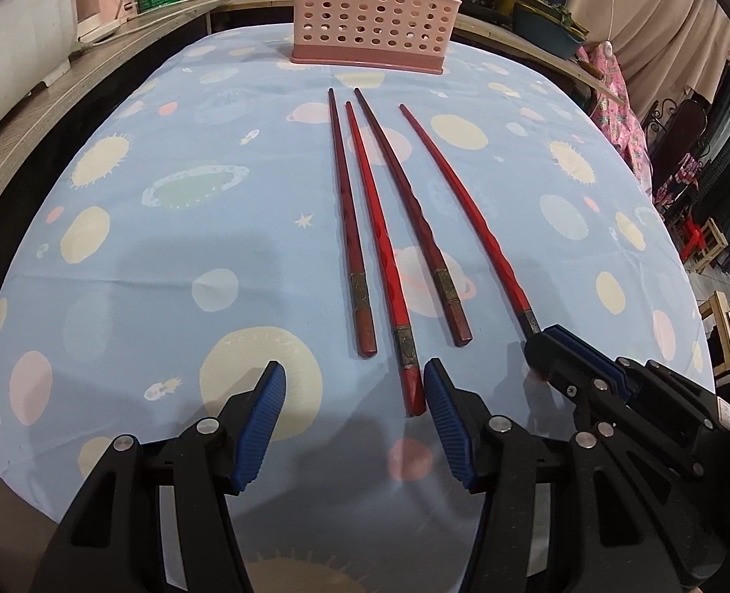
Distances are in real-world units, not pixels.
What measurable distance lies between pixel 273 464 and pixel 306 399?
3.1 centimetres

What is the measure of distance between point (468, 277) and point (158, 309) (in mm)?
163

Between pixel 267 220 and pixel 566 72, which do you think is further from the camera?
pixel 566 72

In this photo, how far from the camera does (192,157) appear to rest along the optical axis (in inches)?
7.01

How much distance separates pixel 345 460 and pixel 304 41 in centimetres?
38.0

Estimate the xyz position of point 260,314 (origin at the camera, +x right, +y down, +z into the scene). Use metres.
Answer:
(-0.048, 0.009, 0.136)

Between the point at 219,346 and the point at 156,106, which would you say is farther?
the point at 156,106

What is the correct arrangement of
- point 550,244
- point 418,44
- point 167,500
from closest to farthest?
point 167,500 < point 550,244 < point 418,44

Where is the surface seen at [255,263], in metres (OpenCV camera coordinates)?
(-0.055, -0.016, 0.148)

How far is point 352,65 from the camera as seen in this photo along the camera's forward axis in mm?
276

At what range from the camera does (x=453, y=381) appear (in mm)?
134

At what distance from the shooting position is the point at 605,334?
0.16 metres

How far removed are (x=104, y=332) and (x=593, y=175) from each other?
1.426 feet

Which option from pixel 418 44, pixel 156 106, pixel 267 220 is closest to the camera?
pixel 267 220

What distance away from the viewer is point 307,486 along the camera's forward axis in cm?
10.6

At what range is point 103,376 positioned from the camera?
107mm

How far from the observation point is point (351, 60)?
0.27 metres

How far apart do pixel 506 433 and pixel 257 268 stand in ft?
0.43

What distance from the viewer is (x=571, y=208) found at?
208 mm

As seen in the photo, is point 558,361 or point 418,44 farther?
point 418,44

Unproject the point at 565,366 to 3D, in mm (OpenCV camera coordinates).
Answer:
(91, 32, 115)

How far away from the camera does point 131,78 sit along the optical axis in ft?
0.77

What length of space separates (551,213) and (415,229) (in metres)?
0.12
